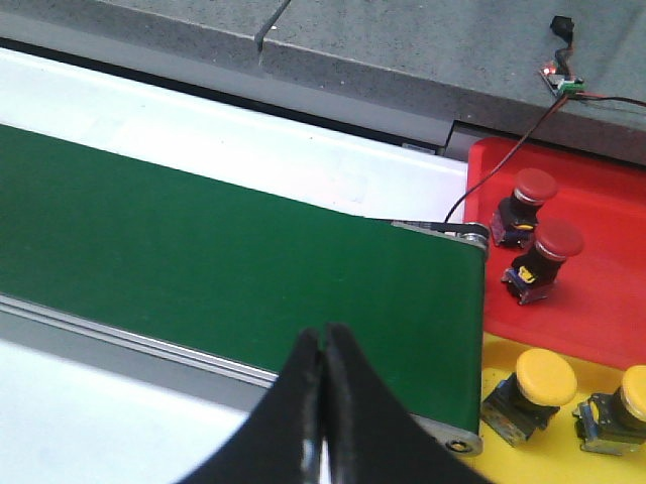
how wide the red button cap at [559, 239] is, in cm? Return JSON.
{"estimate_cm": 3.6}
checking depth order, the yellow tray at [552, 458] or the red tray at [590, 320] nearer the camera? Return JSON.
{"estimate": "yellow tray"}
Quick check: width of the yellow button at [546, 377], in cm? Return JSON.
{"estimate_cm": 3.6}
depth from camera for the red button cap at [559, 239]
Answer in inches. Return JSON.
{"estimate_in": 15.4}
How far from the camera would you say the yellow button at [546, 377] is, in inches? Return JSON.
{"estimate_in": 12.3}
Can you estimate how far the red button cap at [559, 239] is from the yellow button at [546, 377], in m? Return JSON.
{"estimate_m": 0.124}
